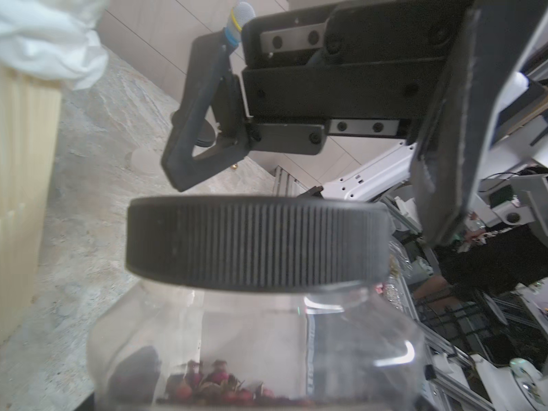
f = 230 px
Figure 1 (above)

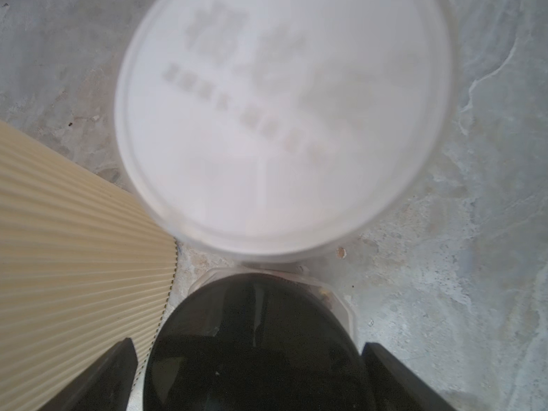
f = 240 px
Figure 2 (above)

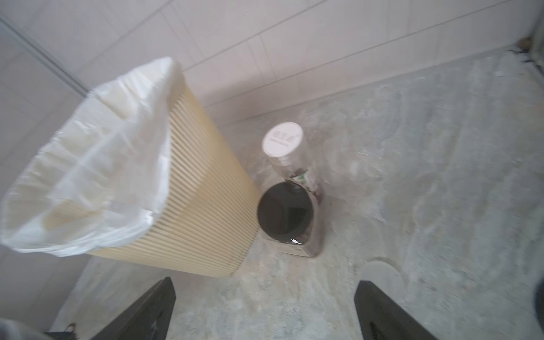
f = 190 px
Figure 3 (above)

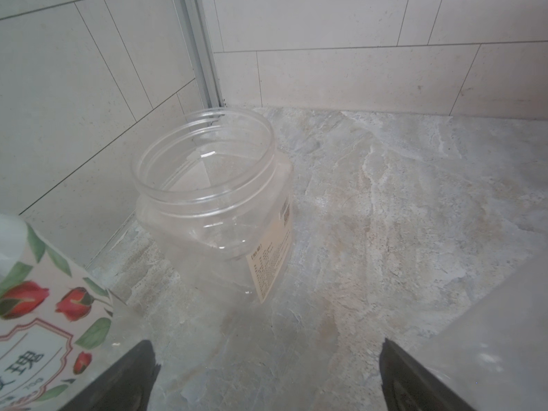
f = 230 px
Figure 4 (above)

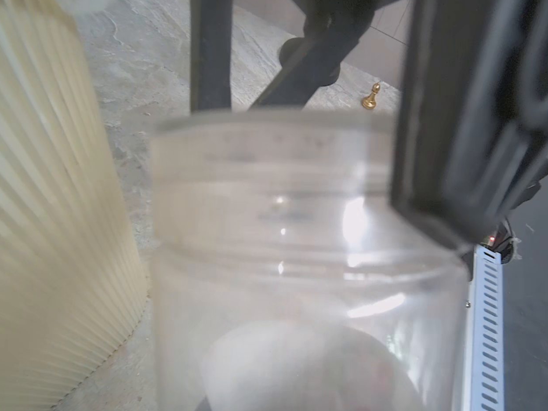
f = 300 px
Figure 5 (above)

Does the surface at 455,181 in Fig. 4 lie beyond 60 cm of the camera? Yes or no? No
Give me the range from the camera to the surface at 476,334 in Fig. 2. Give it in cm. The surface at 476,334 in Fig. 2 has a depth from the camera of 18.1 cm.
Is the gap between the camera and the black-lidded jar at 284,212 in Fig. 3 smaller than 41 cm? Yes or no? Yes
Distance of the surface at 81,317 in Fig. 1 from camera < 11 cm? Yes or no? No
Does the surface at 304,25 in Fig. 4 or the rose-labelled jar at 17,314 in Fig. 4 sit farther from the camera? Between the surface at 304,25 in Fig. 4 and the rose-labelled jar at 17,314 in Fig. 4, the object deeper in the scene is the surface at 304,25 in Fig. 4.
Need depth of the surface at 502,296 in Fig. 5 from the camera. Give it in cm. The estimated depth of the surface at 502,296 in Fig. 5 from the camera is 35.5 cm.
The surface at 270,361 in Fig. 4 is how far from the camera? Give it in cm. The image puts the surface at 270,361 in Fig. 4 at a depth of 15.0 cm.
